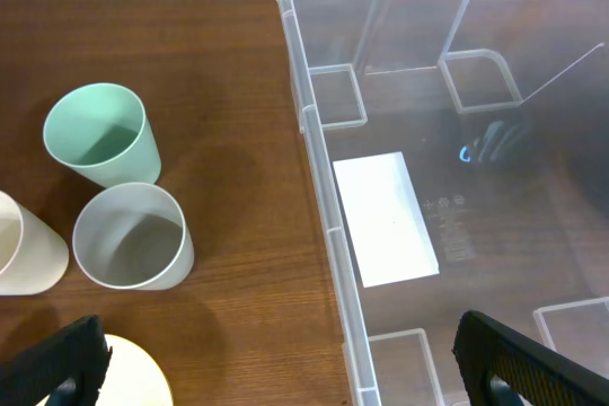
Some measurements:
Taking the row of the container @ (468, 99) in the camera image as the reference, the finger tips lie below it.
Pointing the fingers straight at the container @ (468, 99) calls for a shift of 0.199 m to the right and 0.000 m up.
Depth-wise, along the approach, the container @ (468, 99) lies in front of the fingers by 0.335 m.
